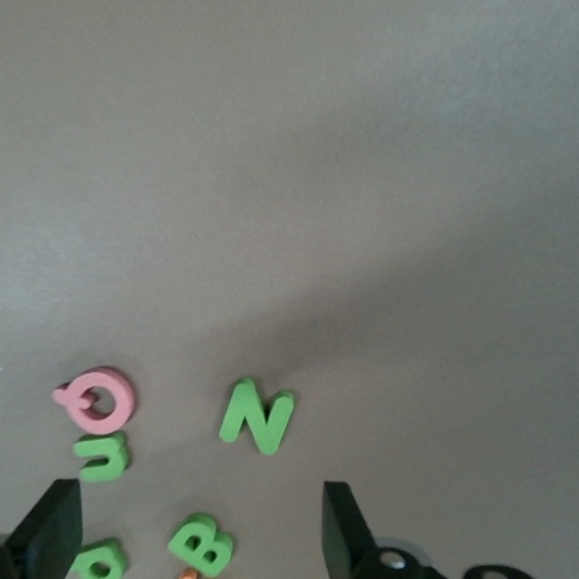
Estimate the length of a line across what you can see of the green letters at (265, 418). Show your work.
Actual size ~ 3.0 cm
Opposite edges: (228, 406), (287, 426)
Apparent size = sqrt((287 - 228)**2 + (426 - 406)**2) = 62 px
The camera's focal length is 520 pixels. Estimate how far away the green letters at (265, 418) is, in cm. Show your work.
Distance from the camera = focal length * actual size / apparent size = 520 * 3.0 / 62 = 25.2 cm
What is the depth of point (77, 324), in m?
0.25
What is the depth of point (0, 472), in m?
0.28
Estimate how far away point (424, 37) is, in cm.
21.3
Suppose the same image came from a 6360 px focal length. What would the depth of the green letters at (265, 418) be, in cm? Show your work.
Distance from the camera = focal length * actual size / apparent size = 6360 * 3.0 / 62 = 307.7 cm
